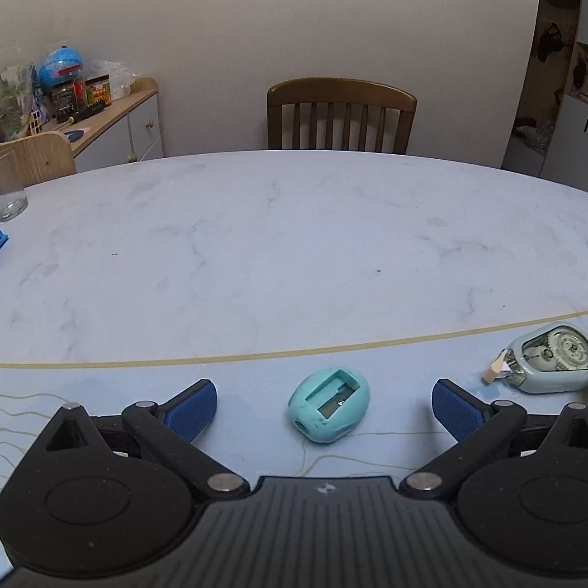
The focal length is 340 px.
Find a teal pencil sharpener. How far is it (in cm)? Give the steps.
Position in the image: (329, 400)
Edge pixels: (300, 431), (358, 373)
Size in pixels = √((358 - 300)² + (431 - 373)²) = 82 px
Actual size ≈ 3.7 cm
Depth = focal length × actual size / size in pixels = 340 × 3.7 / 82 = 15.3 cm
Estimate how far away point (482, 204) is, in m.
0.35
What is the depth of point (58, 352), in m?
0.16
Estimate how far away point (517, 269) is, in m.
0.26
